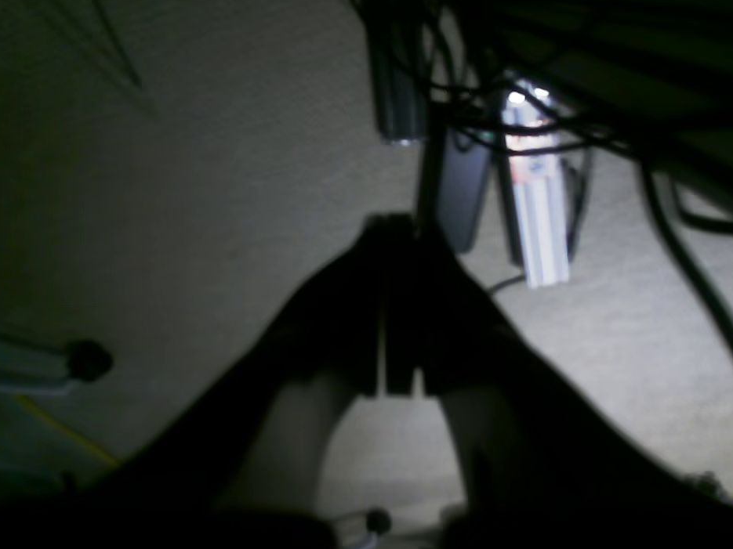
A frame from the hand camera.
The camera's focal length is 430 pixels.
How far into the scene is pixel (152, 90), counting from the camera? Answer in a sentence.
Measured from the camera, pixel (152, 90) is 62.1 cm away.
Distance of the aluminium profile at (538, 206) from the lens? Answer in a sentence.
The depth of the aluminium profile at (538, 206) is 61.5 cm.
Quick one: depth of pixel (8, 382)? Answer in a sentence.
By my estimate, pixel (8, 382) is 90.3 cm from the camera.
